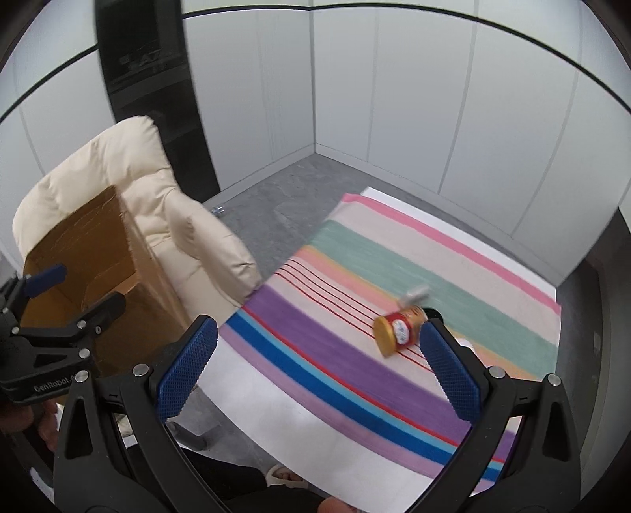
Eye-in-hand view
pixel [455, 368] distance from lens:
69mm.
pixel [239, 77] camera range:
913mm.
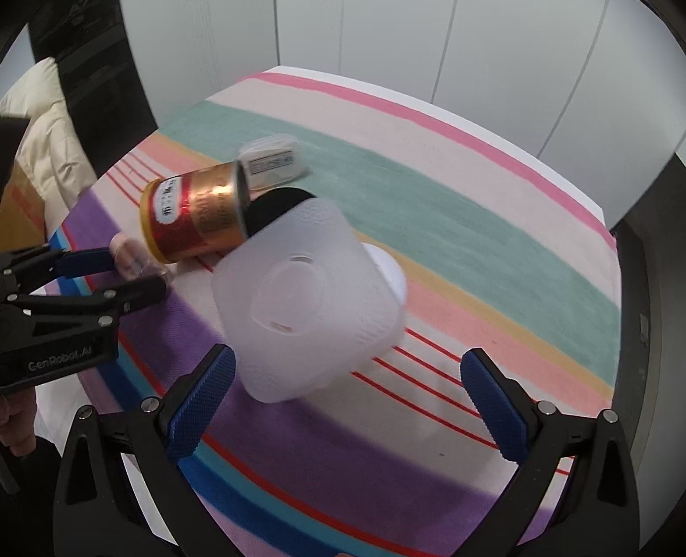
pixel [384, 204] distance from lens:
193mm.
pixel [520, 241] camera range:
185mm.
